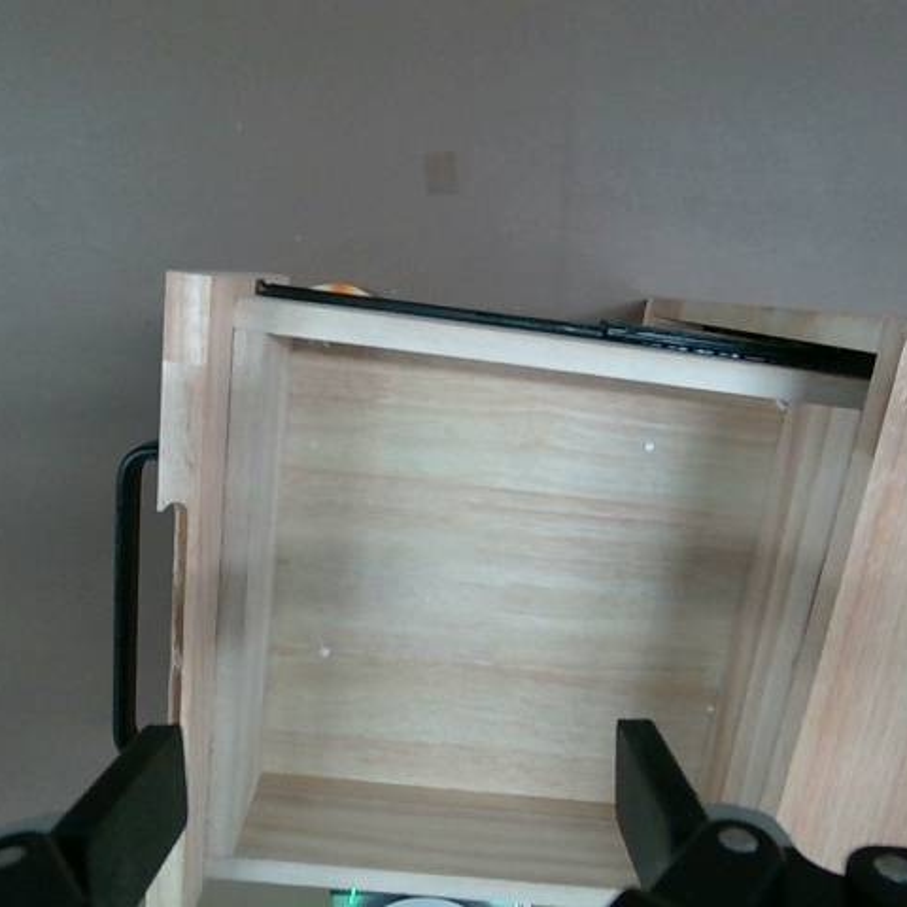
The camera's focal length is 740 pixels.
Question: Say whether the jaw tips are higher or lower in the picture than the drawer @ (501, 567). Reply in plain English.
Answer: The jaw tips are lower in the picture.

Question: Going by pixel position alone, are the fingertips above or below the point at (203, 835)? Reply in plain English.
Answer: In the camera image, the fingertips are above the point at (203, 835).

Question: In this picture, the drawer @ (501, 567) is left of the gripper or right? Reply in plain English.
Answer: For alignment with the drawer @ (501, 567), the direction of travel is right.

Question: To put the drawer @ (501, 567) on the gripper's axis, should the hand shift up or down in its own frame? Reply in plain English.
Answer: For pointing at the drawer @ (501, 567), the required vertical shift in the gripper's own frame is down.

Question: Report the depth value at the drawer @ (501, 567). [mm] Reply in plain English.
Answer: Looking through the camera, the drawer @ (501, 567) is about 393 mm away.

